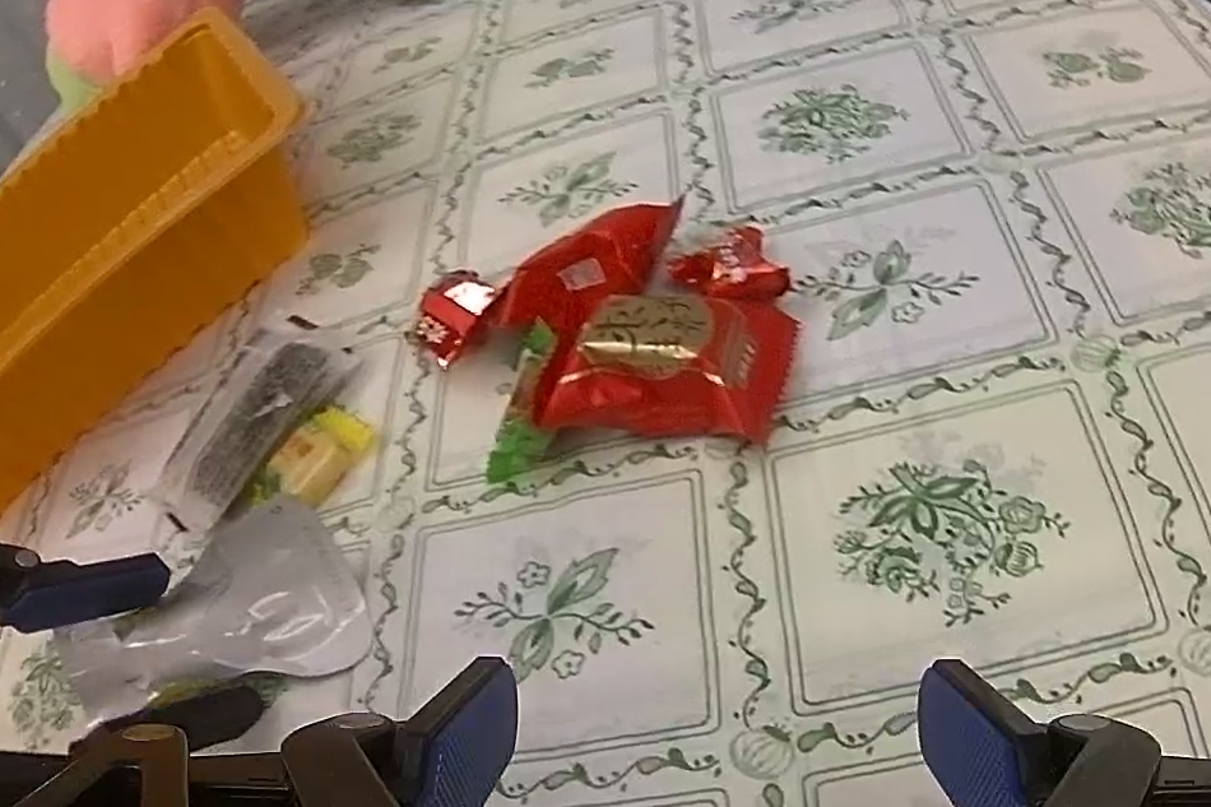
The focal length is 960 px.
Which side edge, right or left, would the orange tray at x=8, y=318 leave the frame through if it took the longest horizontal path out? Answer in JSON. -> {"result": "right"}
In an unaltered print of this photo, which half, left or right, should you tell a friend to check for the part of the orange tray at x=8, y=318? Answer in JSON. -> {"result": "left"}
